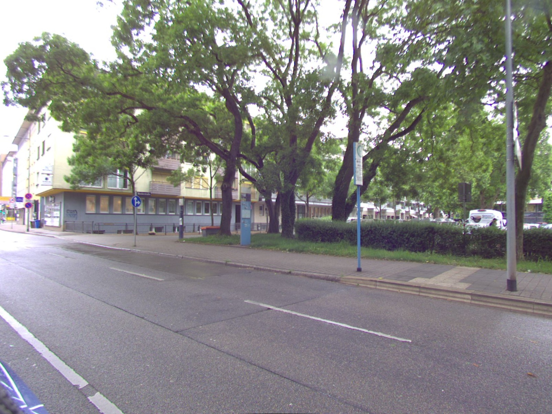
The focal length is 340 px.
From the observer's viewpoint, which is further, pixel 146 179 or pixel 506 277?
pixel 146 179

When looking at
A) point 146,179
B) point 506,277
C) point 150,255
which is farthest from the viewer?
point 146,179

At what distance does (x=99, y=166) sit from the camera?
2450 cm

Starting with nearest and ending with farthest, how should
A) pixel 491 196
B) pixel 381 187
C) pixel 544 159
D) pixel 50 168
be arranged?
pixel 381 187 → pixel 50 168 → pixel 544 159 → pixel 491 196

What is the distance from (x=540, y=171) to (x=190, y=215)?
46551 mm

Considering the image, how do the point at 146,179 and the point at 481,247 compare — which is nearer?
the point at 481,247

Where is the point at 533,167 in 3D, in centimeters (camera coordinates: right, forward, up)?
(3447, 4552, 514)

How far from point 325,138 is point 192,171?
1876 cm

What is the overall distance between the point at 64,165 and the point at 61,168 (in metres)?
0.39

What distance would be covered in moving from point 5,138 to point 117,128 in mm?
19400

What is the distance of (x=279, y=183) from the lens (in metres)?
18.1

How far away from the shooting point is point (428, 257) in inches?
456

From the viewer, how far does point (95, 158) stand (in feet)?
77.7

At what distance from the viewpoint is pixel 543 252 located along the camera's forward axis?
1108 cm

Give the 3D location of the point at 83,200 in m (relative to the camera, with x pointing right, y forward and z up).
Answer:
(-18.59, 33.61, 0.57)

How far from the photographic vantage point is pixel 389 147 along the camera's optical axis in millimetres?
17778

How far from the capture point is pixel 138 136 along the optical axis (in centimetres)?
2427

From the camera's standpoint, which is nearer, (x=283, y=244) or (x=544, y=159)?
(x=283, y=244)

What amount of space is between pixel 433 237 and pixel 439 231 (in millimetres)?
315

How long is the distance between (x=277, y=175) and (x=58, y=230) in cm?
2663

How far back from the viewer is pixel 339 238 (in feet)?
52.4

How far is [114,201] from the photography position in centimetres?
3601

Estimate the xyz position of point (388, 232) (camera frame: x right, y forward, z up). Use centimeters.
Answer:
(470, 1428, -101)
